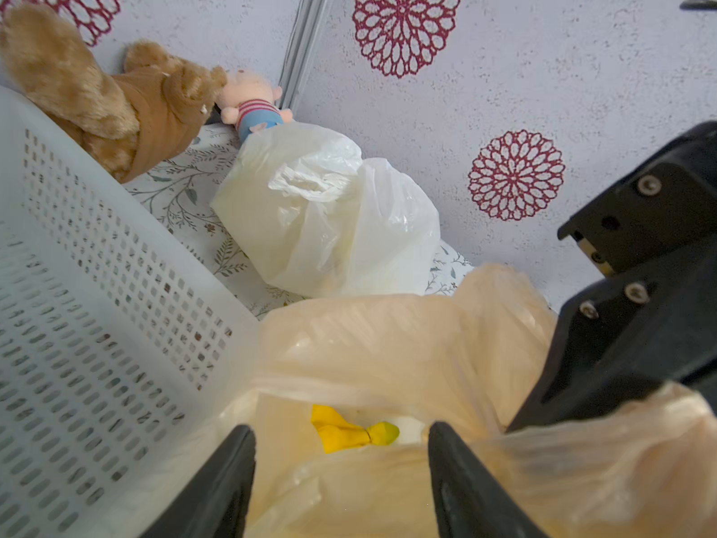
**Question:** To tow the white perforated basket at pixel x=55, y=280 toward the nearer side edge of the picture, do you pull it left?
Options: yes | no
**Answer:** yes

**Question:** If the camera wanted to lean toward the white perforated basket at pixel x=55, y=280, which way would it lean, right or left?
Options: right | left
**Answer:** left

